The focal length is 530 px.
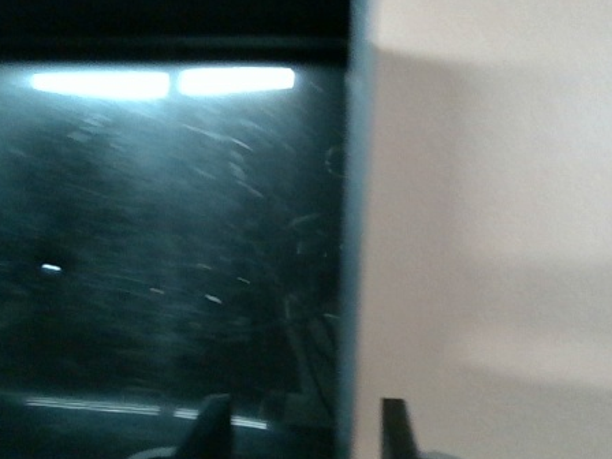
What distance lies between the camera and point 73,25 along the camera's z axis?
23.1 centimetres

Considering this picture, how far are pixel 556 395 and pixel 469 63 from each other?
0.153 m

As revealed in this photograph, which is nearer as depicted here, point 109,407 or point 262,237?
point 262,237

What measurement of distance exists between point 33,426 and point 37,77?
177 millimetres

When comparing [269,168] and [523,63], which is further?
[269,168]

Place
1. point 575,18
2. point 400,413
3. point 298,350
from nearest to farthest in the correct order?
point 400,413 → point 575,18 → point 298,350

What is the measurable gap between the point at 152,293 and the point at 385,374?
0.117m

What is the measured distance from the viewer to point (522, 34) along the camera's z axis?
0.215 meters

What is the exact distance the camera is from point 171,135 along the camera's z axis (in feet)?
0.820

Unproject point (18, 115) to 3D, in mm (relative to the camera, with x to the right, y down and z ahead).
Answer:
(-137, -55, 263)

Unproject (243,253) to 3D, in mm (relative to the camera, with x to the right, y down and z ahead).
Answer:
(-29, 11, 250)

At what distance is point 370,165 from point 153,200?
4.09 inches

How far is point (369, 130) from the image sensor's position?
0.231 m

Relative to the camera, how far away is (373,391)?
247mm

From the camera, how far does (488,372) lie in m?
0.235

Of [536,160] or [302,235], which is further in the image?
[302,235]

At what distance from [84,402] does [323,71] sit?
20.0cm

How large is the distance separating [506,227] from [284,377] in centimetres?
12.5

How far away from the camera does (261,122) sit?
0.241 meters

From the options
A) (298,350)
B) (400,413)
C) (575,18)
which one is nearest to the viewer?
(400,413)

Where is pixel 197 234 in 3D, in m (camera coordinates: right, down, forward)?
(-0.051, 0.002, 0.254)

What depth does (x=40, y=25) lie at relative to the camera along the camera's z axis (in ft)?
0.769

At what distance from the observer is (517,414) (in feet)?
0.769
